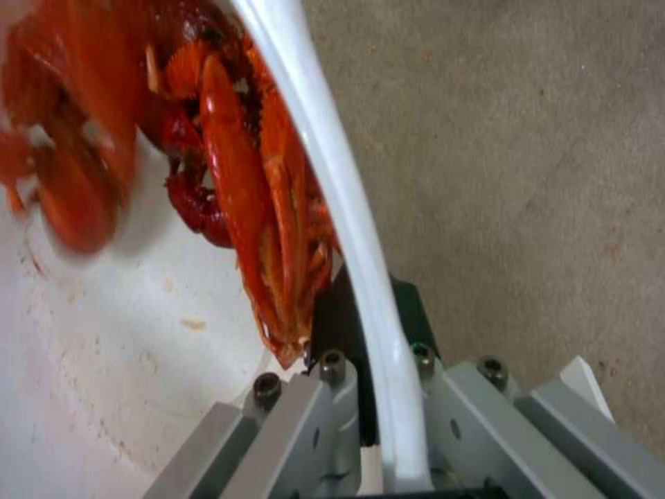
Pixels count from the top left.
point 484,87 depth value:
0.626 meters.
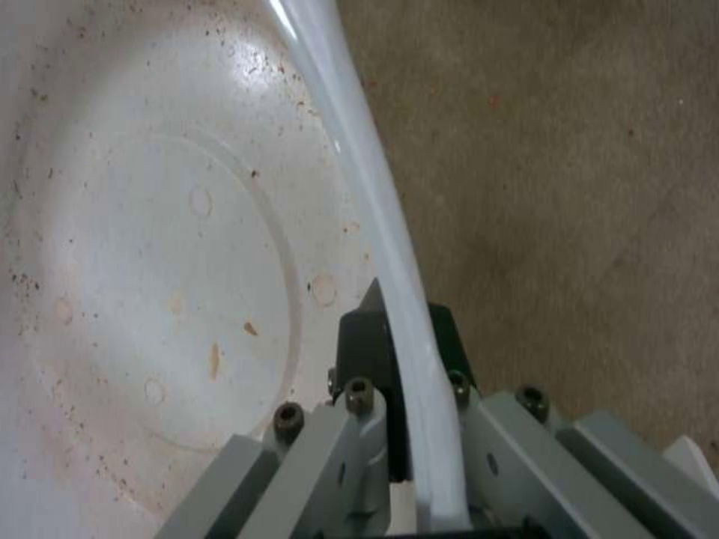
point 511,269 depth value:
0.642 meters.
